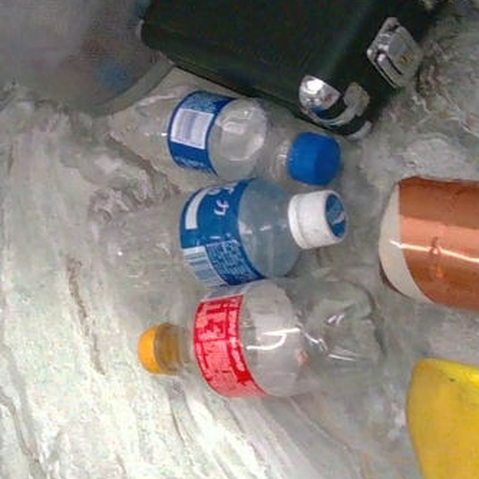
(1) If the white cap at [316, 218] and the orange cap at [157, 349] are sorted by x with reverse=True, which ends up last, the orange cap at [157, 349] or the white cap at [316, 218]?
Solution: the orange cap
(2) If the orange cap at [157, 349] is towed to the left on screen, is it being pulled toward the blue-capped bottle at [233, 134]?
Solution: no
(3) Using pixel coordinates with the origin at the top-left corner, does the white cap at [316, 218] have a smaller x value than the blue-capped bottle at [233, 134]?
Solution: no
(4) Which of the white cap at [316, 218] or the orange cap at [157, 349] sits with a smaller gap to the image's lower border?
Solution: the orange cap
